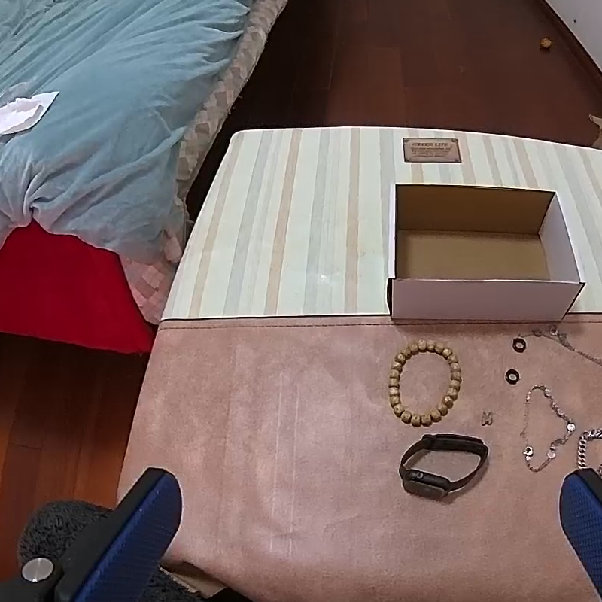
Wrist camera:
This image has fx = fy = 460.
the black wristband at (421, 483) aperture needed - 7.4 cm.
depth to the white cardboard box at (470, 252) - 49.3 cm.
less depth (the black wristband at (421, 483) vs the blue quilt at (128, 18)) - The black wristband.
